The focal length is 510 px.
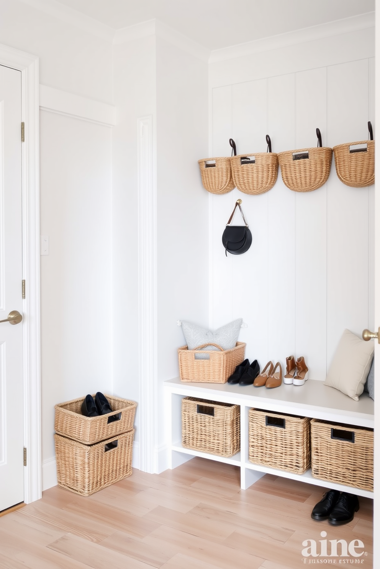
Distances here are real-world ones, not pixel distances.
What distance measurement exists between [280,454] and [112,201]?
1762 millimetres

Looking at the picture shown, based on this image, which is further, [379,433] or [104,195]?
[104,195]

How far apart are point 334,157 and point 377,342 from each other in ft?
4.82

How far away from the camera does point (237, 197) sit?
331 centimetres

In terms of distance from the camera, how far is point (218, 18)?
9.23ft

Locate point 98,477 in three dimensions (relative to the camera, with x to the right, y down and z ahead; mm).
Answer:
(-494, 1044, 2746)

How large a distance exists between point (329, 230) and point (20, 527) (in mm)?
2242

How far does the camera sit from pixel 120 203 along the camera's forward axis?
3080 millimetres

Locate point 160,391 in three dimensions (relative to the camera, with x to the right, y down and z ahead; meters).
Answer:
(-0.17, 0.63, 2.99)

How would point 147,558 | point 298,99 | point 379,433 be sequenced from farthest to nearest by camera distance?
point 298,99, point 147,558, point 379,433

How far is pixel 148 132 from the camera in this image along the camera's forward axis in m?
2.92

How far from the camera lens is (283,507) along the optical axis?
2568 millimetres

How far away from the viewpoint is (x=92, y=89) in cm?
296

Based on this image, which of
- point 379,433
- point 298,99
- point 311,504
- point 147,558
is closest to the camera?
point 379,433

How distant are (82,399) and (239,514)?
1.09 meters

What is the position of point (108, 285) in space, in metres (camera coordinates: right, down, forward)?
(-0.50, 0.00, 3.14)

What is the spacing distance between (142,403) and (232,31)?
88.9 inches

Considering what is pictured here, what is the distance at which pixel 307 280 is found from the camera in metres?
3.06

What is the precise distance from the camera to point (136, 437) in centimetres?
303

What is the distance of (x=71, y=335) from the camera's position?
9.53 feet

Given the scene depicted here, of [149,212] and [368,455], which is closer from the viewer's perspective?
[368,455]

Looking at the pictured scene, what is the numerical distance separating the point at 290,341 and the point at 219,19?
1.91 metres

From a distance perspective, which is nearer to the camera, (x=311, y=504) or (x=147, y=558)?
(x=147, y=558)
